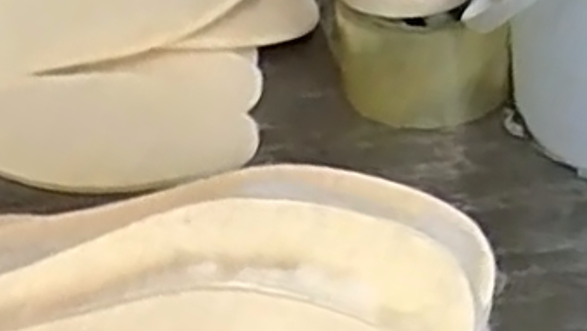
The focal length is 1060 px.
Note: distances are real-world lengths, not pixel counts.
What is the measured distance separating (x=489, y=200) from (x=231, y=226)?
0.191 metres

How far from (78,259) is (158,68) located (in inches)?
9.98

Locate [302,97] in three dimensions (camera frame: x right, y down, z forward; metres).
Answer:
(0.006, -0.042, 0.668)

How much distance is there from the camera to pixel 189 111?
0.646 meters

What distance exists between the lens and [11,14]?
0.711 metres

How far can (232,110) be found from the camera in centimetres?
64.2

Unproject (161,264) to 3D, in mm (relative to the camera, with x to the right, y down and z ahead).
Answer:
(-51, 39, 424)

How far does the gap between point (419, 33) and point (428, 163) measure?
7.8 cm

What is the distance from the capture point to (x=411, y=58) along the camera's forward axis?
624 mm

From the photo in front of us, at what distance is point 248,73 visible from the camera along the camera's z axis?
66.9 centimetres

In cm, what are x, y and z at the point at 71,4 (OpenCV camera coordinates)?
(-14.3, -10.5, 71.2)

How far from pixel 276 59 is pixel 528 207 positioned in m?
0.209

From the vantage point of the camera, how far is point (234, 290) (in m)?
0.398

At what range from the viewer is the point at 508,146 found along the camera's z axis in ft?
1.968

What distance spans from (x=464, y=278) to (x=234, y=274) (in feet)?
0.291

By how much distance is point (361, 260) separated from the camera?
41.1 cm

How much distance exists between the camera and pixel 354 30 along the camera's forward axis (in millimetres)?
629
